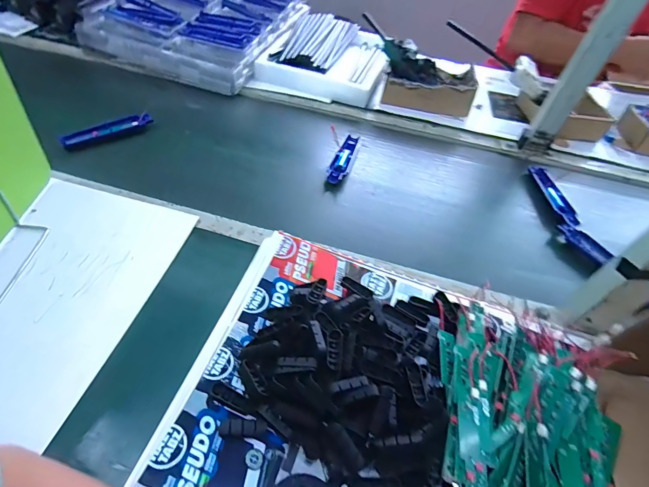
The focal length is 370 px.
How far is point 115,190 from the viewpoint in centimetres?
57.4

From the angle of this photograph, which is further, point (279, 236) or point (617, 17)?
point (617, 17)

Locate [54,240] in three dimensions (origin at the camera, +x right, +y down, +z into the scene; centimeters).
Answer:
(-38.7, -0.5, 49.8)

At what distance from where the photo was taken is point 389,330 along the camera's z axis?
464mm

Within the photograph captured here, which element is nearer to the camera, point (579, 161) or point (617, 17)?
point (617, 17)

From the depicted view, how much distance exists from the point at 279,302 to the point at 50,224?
366 mm

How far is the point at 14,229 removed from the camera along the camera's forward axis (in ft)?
1.602

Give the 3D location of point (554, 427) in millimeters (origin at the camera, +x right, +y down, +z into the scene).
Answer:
(222, 180, 392)

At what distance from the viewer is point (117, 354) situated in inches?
16.17

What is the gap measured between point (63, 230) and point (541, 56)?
129.7 cm

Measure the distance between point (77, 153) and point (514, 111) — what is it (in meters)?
0.992

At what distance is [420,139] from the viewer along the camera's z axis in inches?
32.80

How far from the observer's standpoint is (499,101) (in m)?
0.978

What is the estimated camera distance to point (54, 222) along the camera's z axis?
51.8cm

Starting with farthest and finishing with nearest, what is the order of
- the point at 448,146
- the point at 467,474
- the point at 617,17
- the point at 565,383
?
the point at 448,146, the point at 617,17, the point at 565,383, the point at 467,474

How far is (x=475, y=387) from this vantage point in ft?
1.342

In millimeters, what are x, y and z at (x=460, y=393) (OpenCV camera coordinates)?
(142, 158, 412)

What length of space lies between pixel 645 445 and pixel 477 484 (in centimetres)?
33.6

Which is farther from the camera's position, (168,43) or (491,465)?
(168,43)

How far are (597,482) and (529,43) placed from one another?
3.812ft

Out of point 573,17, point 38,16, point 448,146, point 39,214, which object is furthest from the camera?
point 573,17

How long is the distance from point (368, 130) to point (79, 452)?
733mm

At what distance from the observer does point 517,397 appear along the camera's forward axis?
41.4 cm
